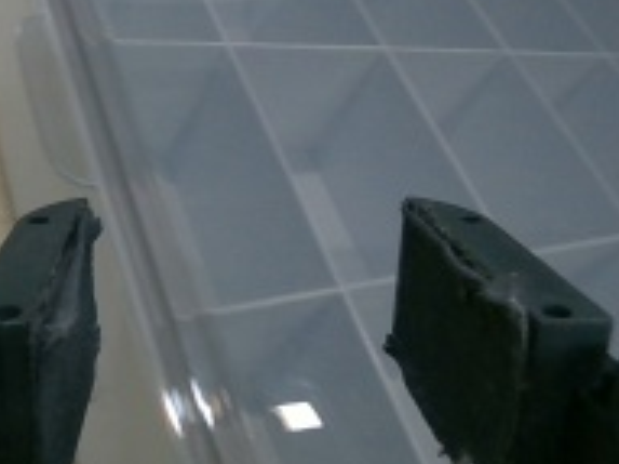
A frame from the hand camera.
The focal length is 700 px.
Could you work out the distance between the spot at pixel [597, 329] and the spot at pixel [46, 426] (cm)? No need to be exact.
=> 6 centimeters.
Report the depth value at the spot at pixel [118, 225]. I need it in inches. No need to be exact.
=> 5 inches.
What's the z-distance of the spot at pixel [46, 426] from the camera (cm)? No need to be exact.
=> 7 centimeters.
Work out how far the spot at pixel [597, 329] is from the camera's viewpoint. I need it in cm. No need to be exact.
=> 8 centimeters.
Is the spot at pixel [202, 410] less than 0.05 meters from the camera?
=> No.
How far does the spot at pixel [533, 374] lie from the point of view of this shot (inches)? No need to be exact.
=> 3 inches.
